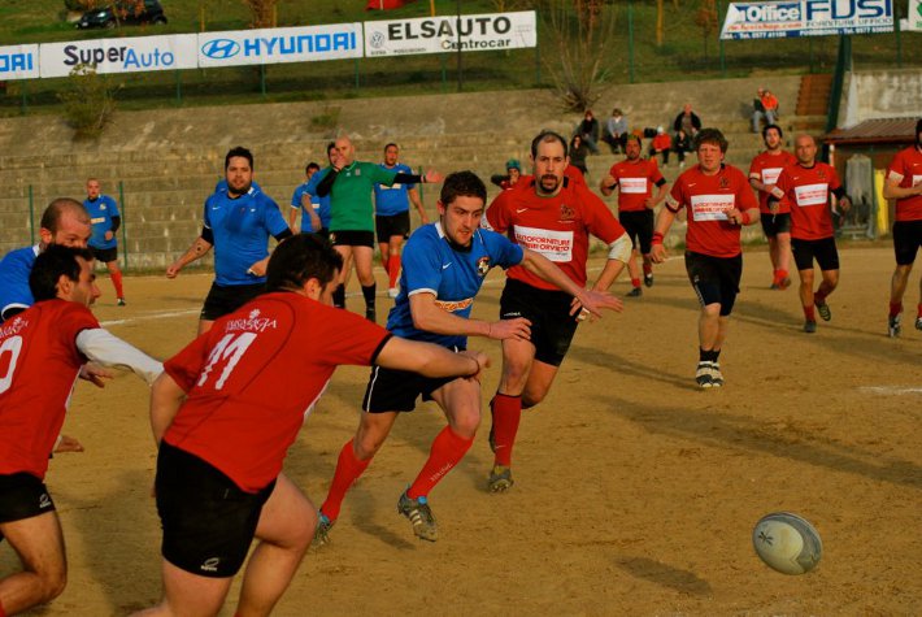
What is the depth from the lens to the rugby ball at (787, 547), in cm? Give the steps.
Edges: (752, 543), (822, 543)
Physical span across the line of sight ≈ 32.2 cm
Span in the image = 822 − 752 = 70 px
Focal length ≈ 1240 px
Distance from the camera = focal length × physical span / span in the image = 1240 × 32.2 / 70 = 570.4 cm
